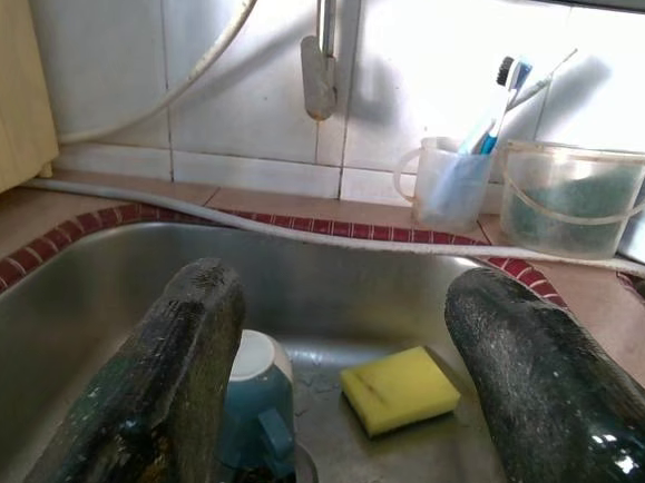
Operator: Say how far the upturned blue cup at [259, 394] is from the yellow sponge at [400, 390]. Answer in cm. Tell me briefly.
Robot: Roughly 15.5 cm in a straight line.
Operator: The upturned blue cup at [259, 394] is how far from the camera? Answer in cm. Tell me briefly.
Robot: Roughly 33.2 cm.
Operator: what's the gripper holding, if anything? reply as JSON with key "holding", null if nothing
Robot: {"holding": null}
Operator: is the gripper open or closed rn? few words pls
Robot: Open, fingers wide apart
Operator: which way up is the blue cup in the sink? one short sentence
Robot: The blue cup is upside down, with its base facing up.
